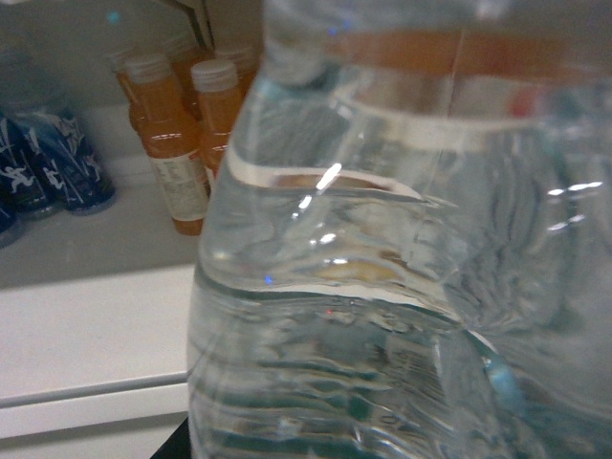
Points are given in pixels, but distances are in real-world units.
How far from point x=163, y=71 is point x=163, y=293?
around 223 mm
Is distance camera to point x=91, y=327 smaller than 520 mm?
yep
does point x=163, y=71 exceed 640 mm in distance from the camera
nope
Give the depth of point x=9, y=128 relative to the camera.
around 453 mm
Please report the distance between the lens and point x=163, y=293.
around 399 mm
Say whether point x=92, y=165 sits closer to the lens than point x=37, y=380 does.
nope
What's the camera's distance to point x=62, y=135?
around 460 mm
